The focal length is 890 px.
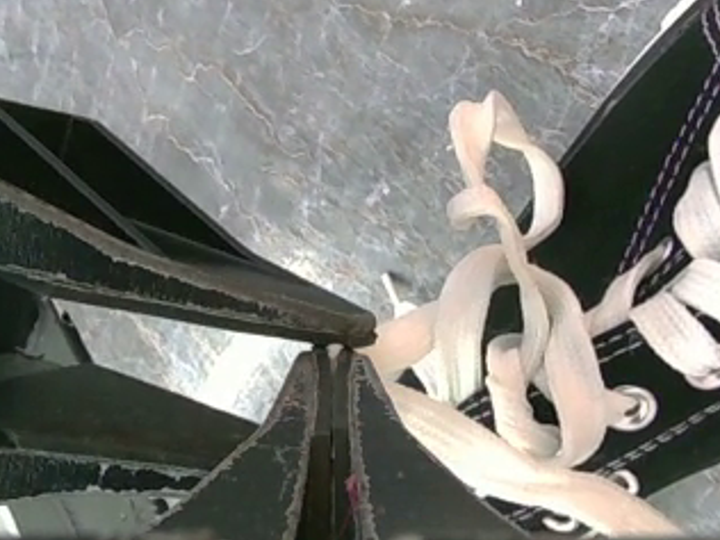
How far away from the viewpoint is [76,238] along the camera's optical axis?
13.1cm

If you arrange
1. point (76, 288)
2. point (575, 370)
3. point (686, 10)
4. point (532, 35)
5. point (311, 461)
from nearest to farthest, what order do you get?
1. point (311, 461)
2. point (76, 288)
3. point (575, 370)
4. point (686, 10)
5. point (532, 35)

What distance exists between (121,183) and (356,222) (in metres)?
0.125

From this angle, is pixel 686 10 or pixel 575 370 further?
pixel 686 10

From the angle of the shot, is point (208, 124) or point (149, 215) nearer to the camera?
point (149, 215)

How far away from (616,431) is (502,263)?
0.039m

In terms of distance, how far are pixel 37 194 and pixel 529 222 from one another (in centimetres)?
11.0

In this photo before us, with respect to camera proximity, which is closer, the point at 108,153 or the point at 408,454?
the point at 408,454

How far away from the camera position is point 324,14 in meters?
0.291

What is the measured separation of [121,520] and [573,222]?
0.278 m

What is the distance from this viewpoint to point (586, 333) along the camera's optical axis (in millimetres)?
160

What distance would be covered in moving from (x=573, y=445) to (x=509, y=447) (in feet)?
0.041

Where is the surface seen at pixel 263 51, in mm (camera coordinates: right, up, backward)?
(-34, 77, -313)

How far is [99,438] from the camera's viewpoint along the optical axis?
146 mm

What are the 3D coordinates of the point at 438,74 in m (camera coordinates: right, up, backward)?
(0.023, 0.058, -0.261)

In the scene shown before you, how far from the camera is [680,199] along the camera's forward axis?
16.8cm

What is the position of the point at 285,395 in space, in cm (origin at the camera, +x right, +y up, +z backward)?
(-1.0, -1.7, -12.1)

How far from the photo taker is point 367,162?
0.283m

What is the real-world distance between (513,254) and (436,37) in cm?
10.7

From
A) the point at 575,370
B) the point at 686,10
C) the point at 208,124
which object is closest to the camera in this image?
the point at 575,370

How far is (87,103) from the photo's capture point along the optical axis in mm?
396

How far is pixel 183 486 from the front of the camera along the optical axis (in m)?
0.146

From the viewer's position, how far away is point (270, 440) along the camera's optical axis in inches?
4.07
